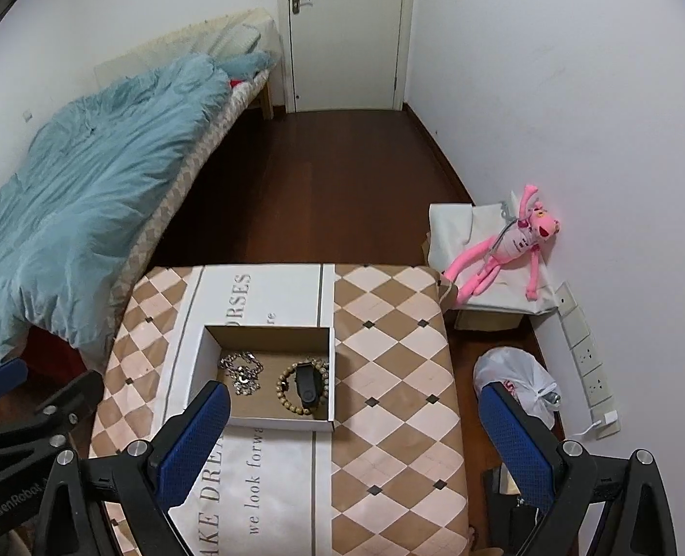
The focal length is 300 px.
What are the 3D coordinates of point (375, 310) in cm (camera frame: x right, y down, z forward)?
(5.1, 5.1, 46.8)

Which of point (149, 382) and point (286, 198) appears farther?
point (286, 198)

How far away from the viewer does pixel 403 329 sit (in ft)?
1.464

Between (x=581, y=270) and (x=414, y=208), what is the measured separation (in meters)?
0.869

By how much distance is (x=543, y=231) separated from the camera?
0.672 m

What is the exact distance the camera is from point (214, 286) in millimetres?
501

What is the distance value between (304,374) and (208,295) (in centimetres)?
25.0

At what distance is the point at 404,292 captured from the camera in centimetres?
48.9

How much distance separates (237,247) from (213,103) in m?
0.623

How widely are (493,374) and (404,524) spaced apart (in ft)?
1.886

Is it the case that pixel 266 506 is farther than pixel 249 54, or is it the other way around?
pixel 249 54

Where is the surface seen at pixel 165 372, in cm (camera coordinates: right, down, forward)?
(-28.1, 14.3, 39.6)

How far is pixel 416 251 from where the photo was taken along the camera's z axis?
1190 mm

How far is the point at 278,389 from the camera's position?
1.250 feet

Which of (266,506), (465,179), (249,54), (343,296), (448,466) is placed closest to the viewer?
(266,506)

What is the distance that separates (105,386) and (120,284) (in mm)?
246

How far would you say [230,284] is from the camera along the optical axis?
503 millimetres

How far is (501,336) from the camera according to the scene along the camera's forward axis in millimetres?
900

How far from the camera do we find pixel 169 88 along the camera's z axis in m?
1.116

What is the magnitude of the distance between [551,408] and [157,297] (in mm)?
975

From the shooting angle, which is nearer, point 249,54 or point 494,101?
point 494,101

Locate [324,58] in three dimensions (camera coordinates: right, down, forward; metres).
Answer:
(-0.150, -1.654, 1.806)

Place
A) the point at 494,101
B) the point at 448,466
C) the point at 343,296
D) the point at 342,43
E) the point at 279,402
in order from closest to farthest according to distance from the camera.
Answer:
the point at 448,466 → the point at 279,402 → the point at 343,296 → the point at 494,101 → the point at 342,43
